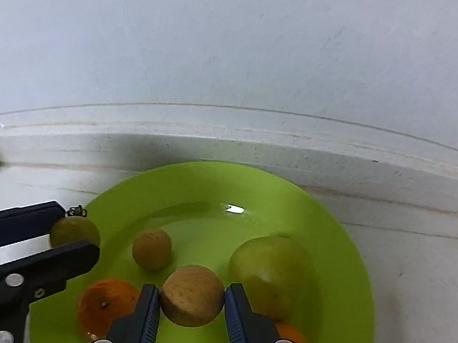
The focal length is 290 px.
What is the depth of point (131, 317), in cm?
9.3
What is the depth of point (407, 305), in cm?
15.9
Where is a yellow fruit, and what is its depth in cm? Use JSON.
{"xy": [68, 228], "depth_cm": 14.3}
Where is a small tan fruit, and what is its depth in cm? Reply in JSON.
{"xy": [191, 301], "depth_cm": 11.3}
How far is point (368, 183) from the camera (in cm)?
20.4
